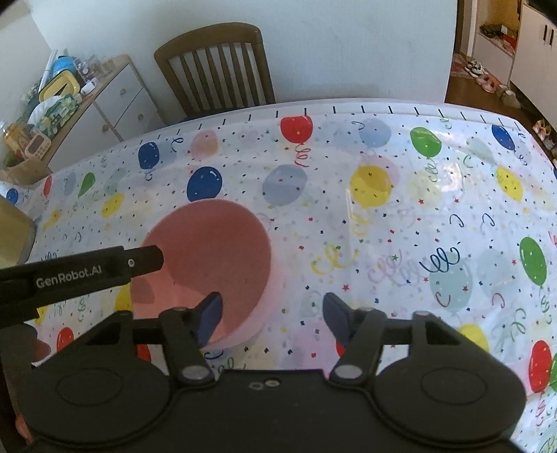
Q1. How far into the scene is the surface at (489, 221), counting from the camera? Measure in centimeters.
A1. 19.2 centimeters

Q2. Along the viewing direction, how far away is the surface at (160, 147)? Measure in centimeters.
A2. 33.5 centimeters

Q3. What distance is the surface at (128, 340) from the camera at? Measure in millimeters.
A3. 65 millimeters

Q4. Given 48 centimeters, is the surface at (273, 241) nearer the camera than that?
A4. yes

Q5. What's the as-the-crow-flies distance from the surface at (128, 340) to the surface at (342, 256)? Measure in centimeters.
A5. 18.0 centimeters

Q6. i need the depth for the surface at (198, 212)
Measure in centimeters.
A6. 18.6 centimeters

